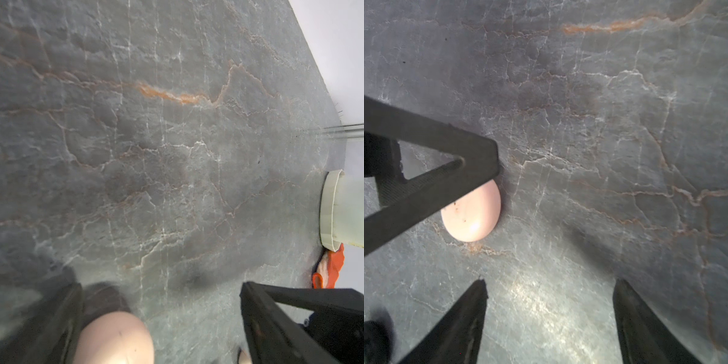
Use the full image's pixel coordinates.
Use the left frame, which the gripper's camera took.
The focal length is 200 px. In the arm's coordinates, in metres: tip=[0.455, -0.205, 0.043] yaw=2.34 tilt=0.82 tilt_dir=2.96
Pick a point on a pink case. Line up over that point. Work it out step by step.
Pink case: at (114, 340)
Spot straight below the gripper: (122, 274)
Error right in the image ≈ -0.016 m
Error up in the image ≈ -0.015 m
Image right, in the arm's axes = (cos(yaw), sin(yaw)) = (cos(2.34), sin(2.34)) = (-0.696, 0.718)
Image up, in the arm's axes = (-sin(yaw), cos(yaw)) = (-0.718, -0.696)
Move = error right × image right + error up × image up = -0.016 × (-0.696, 0.718) + (-0.015) × (-0.718, -0.696) = (0.022, -0.001) m
Target = tip + move = (0.455, -0.205) + (0.022, -0.001) = (0.477, -0.206) m
Length of the move = √(0.022² + (-0.001)²) = 0.022 m
Already lined up (within 0.02 m)? 0.022 ≥ 0.02, so no
